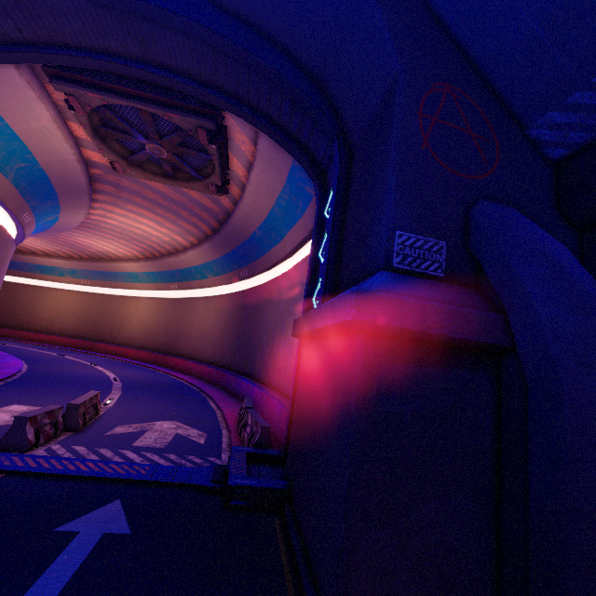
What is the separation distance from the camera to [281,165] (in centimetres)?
1201

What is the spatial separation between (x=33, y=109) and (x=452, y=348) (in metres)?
16.1

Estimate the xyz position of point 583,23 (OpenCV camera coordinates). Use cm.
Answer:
(415, -399, 434)

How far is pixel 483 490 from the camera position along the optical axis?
12.9 feet

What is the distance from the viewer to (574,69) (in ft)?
15.4

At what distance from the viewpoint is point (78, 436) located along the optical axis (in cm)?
876

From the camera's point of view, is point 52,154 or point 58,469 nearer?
point 58,469

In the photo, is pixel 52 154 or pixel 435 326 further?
pixel 52 154

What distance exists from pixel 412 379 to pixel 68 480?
7181 mm

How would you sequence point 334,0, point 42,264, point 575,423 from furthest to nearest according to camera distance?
1. point 42,264
2. point 334,0
3. point 575,423

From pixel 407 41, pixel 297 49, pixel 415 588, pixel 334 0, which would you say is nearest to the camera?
pixel 415 588

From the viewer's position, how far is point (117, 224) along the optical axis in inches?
1011

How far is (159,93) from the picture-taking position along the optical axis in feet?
34.6

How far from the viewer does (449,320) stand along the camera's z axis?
393cm

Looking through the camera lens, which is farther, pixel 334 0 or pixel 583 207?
pixel 334 0

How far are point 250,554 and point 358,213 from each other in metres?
6.44

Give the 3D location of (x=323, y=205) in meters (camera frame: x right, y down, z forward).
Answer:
(0.85, -3.06, 9.84)

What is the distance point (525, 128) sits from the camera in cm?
565

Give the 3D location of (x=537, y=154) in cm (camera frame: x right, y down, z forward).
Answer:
(455, -273, 565)

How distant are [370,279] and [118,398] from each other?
14.8m

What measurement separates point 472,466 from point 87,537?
19.0ft

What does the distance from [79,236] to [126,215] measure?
448 inches

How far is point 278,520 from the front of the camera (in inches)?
230
